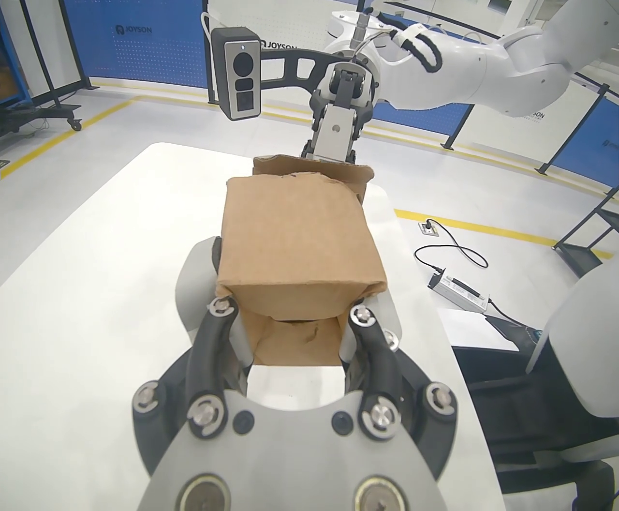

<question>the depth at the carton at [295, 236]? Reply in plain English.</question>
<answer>Seen from the camera, the carton at [295, 236] lies at a depth of 10.5 centimetres.</answer>
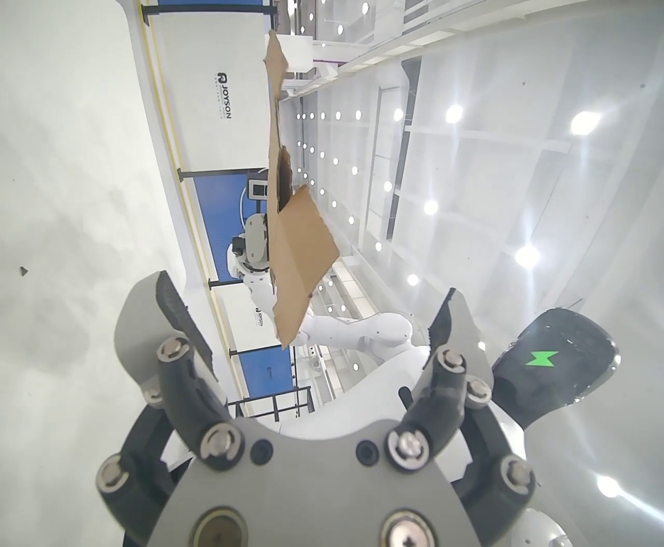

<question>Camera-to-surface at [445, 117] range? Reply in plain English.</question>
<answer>The surface at [445, 117] is at a depth of 421.2 centimetres.</answer>
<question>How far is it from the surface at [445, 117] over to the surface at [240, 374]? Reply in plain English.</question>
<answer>The Euclidean distance from the surface at [445, 117] to the surface at [240, 374] measures 590.9 centimetres.</answer>
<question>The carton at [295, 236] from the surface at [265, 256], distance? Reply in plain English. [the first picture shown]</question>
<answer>The direct distance between the carton at [295, 236] and the surface at [265, 256] works out to 1.7 centimetres.</answer>
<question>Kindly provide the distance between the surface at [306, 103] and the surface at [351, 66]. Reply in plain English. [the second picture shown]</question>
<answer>The actual distance between the surface at [306, 103] and the surface at [351, 66] is close to 252.1 centimetres.</answer>
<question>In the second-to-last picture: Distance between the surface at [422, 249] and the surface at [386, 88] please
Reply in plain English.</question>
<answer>The straight-line distance between the surface at [422, 249] and the surface at [386, 88] is 138.9 centimetres.</answer>
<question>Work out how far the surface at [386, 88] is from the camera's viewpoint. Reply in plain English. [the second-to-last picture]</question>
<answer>In camera coordinates, the surface at [386, 88] has a depth of 26.6 centimetres.</answer>
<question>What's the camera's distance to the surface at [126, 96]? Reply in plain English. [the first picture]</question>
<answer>Judging by eye, the surface at [126, 96] is 248.7 centimetres from the camera.</answer>
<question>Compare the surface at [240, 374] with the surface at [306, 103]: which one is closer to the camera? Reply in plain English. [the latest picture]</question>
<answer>Of the surface at [240, 374] and the surface at [306, 103], the camera is closer to the surface at [240, 374].</answer>
